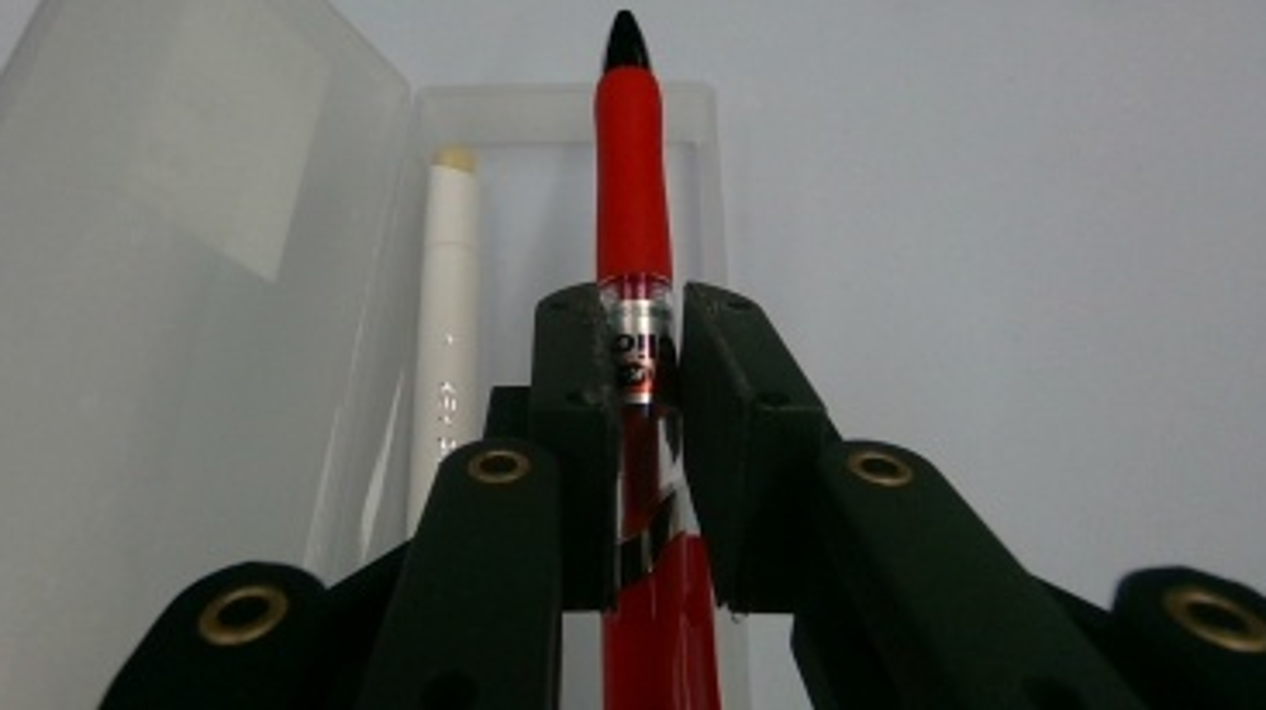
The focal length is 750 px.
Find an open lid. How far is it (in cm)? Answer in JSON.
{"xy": [139, 280], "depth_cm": 11.5}
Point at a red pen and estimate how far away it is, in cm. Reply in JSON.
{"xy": [633, 156], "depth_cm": 10.0}
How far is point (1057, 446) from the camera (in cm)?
15.0
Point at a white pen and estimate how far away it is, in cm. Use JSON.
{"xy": [443, 298], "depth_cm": 16.3}
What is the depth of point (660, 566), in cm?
8.4
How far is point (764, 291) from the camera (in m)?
0.171
